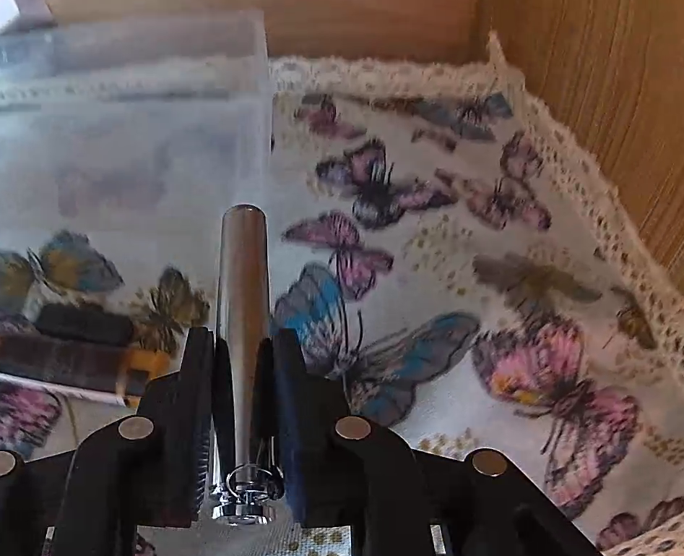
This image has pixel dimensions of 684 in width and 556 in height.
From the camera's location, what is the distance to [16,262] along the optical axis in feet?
0.581

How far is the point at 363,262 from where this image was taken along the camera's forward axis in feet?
0.695

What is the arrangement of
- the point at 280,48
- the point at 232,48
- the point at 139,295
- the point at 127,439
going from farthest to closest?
the point at 280,48, the point at 232,48, the point at 139,295, the point at 127,439

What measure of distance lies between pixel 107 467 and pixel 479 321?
14.2 cm

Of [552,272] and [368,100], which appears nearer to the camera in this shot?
[552,272]

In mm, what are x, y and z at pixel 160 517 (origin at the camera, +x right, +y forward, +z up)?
(-28, 64, -42)

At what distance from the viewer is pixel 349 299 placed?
0.641ft

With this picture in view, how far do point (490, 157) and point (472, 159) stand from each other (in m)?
0.019

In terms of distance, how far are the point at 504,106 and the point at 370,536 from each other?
0.345 m

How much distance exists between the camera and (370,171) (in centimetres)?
26.5

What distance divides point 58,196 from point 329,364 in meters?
0.151

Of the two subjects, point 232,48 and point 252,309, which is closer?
point 252,309

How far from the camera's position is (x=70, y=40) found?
9.95 inches

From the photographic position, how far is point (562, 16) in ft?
0.804

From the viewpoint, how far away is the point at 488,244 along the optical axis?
22.8cm

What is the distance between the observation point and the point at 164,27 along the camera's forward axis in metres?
0.262

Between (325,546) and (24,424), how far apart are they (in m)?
0.116

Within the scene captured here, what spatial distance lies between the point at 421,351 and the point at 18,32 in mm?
416

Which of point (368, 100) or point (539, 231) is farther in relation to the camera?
point (368, 100)

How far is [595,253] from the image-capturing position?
9.29 inches

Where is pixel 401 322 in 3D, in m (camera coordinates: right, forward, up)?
(0.025, 0.188, -0.019)

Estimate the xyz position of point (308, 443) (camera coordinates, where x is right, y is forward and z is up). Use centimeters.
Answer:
(-0.5, 8.0, -3.1)

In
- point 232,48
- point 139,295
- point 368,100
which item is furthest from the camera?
point 368,100
